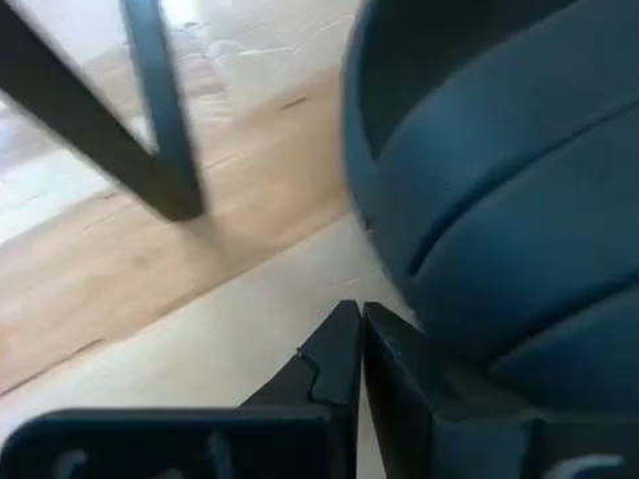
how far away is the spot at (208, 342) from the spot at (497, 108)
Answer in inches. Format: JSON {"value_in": 3.5}
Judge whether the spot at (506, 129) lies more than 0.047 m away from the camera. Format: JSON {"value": true}
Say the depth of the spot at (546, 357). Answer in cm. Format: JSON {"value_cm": 6.6}
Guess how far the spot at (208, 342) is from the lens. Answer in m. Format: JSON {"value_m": 0.115}
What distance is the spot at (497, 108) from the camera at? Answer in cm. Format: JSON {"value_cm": 6.8}
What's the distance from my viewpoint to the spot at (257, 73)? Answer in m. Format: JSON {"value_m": 0.134}
